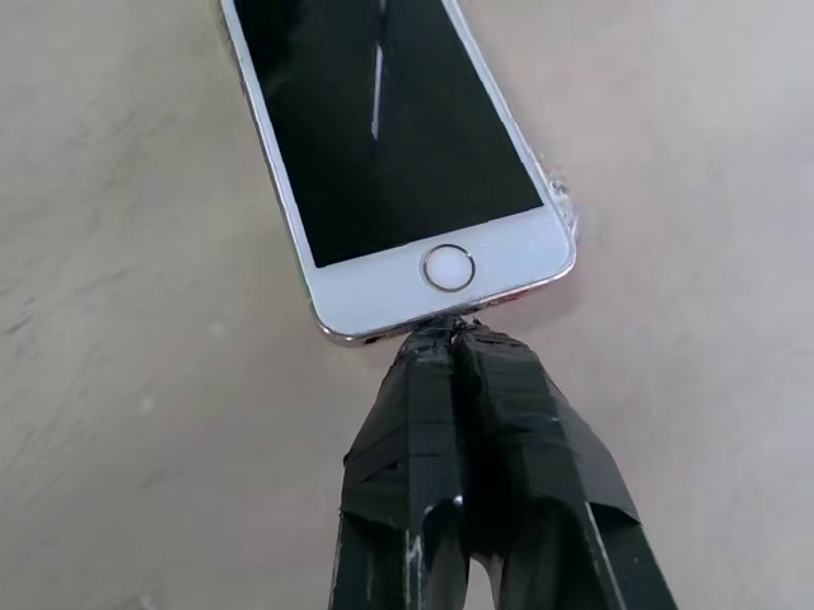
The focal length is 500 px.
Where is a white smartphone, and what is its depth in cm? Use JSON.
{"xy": [422, 212], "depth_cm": 11.2}
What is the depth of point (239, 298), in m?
0.113
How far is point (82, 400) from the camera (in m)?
0.109
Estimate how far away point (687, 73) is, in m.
0.128
